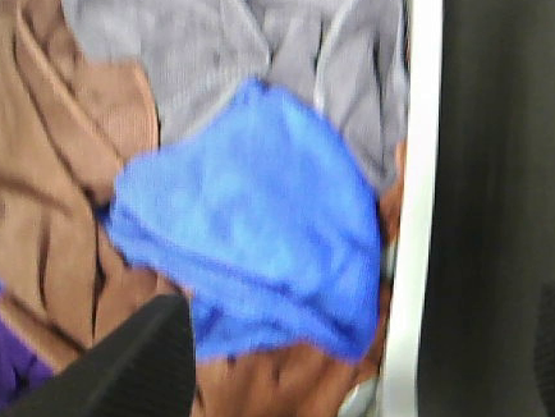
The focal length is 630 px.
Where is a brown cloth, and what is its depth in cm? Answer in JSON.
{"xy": [59, 119], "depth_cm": 34.3}
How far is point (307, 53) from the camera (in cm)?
35.0
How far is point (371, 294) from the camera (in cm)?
32.8
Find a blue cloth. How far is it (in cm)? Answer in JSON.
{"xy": [252, 211], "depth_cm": 33.5}
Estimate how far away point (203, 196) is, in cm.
34.2
